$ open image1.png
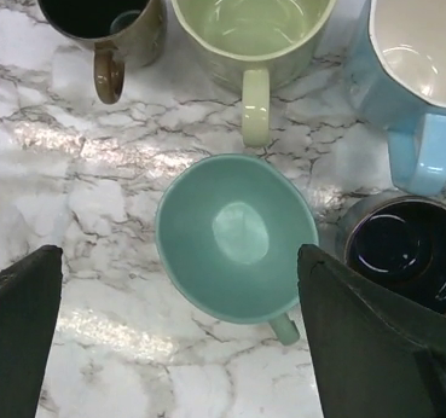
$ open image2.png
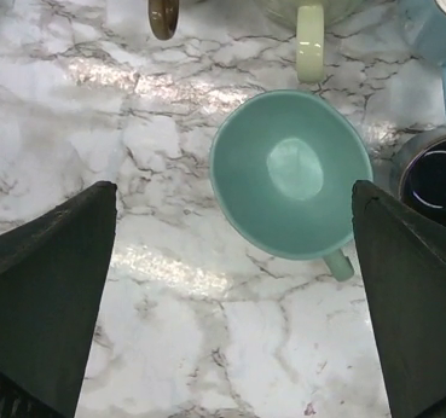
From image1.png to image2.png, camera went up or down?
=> down
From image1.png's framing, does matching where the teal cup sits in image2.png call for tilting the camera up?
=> no
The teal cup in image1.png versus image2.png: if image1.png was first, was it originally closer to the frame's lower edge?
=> yes
